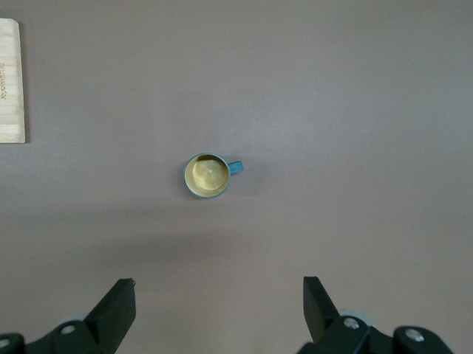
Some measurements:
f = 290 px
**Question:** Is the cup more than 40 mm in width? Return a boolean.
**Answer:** True

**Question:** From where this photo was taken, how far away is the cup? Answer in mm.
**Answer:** 578 mm.

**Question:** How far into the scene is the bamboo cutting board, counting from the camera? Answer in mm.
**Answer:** 564 mm.

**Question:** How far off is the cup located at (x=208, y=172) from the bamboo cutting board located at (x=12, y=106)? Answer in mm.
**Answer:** 411 mm.

